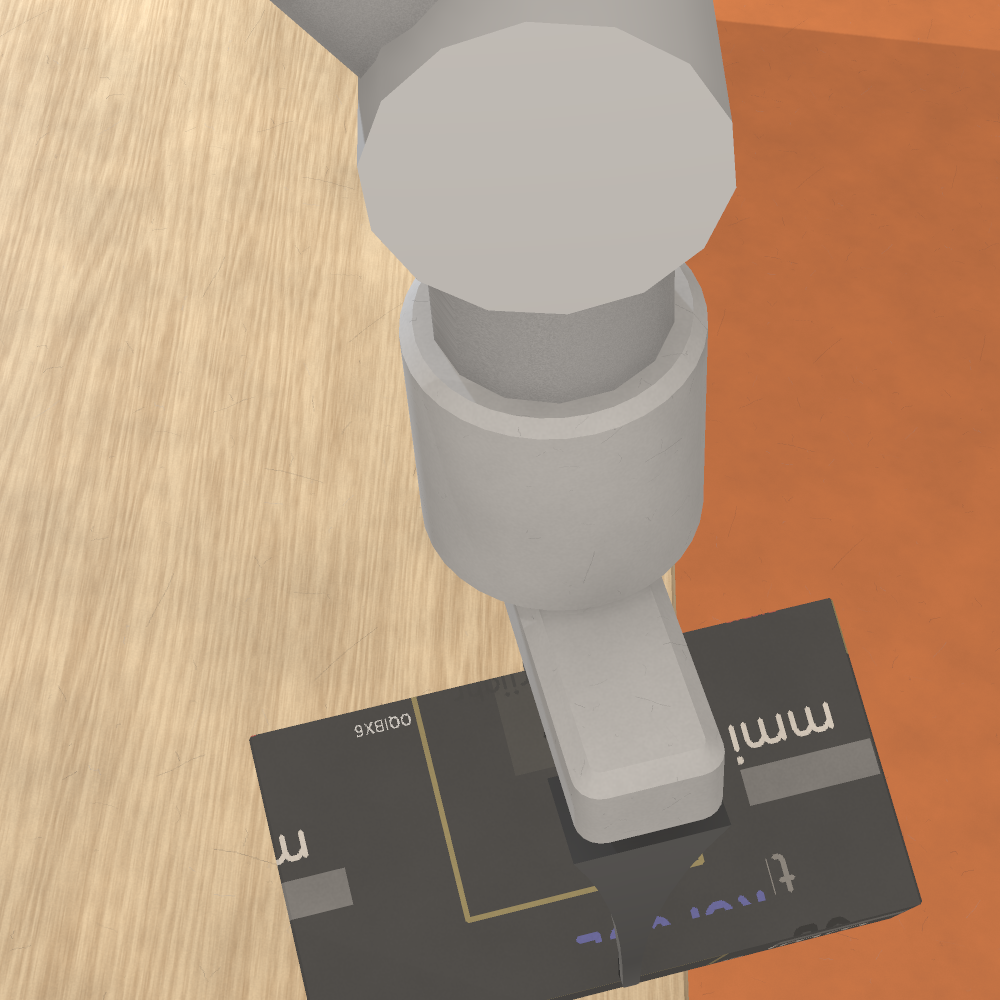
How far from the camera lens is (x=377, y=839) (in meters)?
0.617

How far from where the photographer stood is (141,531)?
0.914m

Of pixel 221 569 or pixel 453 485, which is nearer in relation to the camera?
pixel 453 485

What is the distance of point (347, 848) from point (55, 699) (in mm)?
271

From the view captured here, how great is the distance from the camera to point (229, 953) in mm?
791

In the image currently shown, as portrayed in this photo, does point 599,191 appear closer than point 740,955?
Yes

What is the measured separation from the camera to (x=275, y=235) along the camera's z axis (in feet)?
3.412

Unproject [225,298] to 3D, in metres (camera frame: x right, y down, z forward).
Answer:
(-0.122, -0.090, 1.009)

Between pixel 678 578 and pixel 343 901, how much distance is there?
1166 mm

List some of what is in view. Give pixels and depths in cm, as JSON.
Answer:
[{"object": "box", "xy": [483, 861], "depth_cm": 61.6}]

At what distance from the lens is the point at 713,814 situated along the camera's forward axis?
508 millimetres

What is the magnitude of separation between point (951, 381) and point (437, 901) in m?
1.408

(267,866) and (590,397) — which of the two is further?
(267,866)

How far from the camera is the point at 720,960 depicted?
64.2 cm

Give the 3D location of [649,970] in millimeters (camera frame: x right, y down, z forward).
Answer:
(40, 127, 610)

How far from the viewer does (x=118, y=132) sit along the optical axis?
3.531 feet

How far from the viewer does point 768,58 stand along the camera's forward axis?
222.4cm

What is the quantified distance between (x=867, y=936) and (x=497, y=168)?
125.2 cm
